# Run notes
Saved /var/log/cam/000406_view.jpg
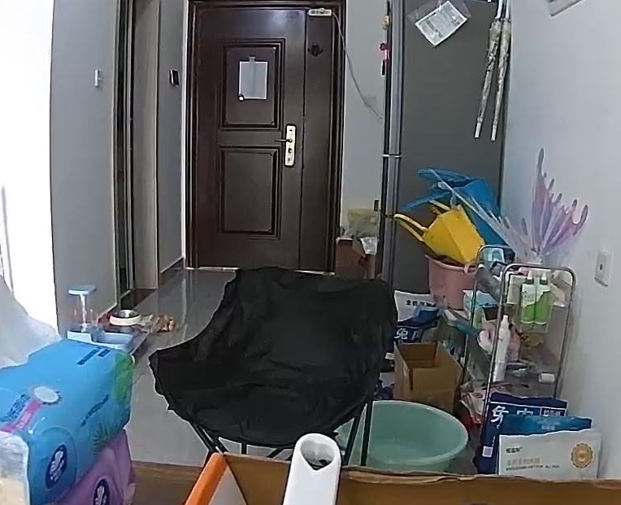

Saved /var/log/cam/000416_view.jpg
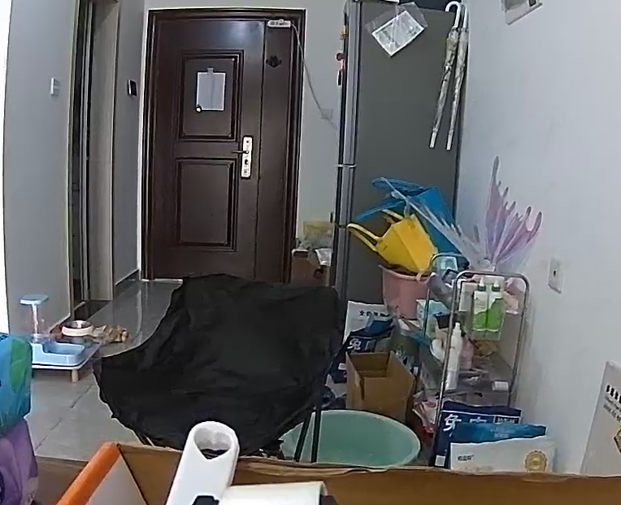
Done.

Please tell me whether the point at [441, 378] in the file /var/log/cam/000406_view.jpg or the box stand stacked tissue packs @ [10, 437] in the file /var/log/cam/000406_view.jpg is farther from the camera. point at [441, 378] in the file /var/log/cam/000406_view.jpg
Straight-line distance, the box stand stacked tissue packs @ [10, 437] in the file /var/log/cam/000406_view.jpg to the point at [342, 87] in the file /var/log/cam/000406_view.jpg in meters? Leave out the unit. 4.40
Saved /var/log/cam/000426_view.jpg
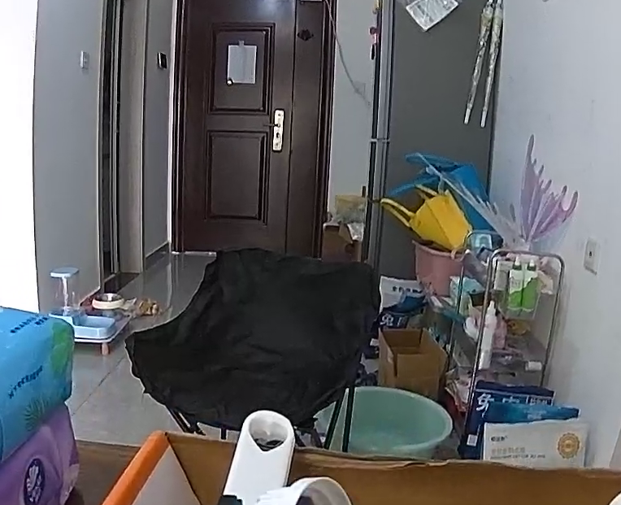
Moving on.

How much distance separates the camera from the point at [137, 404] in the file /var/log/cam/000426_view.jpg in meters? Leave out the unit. 2.07
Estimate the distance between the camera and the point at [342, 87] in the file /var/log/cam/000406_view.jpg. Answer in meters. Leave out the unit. 4.42
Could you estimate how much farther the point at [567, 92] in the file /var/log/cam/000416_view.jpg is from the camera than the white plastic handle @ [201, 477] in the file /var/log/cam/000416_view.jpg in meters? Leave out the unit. 1.37
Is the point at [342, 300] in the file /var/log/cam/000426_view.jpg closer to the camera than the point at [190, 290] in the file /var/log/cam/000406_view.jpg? Yep.
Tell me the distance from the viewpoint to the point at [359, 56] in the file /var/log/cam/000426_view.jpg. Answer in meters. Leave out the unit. 4.29
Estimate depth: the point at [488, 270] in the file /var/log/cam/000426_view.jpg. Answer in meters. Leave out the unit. 1.79
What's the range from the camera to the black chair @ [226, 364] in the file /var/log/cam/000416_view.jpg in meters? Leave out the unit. 1.53
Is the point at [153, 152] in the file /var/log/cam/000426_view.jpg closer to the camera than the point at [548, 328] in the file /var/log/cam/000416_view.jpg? Nope.
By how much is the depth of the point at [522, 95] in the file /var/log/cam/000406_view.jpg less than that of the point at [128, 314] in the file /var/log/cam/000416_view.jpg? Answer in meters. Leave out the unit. 1.02
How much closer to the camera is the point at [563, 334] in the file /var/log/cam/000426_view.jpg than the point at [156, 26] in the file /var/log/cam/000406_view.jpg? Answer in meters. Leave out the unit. 1.99
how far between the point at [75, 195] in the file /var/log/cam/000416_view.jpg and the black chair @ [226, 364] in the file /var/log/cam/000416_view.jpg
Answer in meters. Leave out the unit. 2.25
